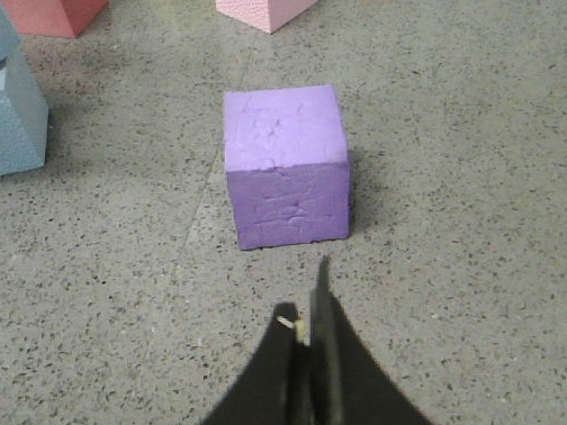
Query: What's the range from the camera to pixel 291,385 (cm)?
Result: 8.7
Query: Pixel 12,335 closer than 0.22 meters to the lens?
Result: No.
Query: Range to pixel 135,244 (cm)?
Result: 30.5
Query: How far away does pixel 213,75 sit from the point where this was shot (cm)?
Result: 40.3
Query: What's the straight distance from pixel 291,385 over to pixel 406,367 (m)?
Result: 0.174
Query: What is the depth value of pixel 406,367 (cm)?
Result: 24.7
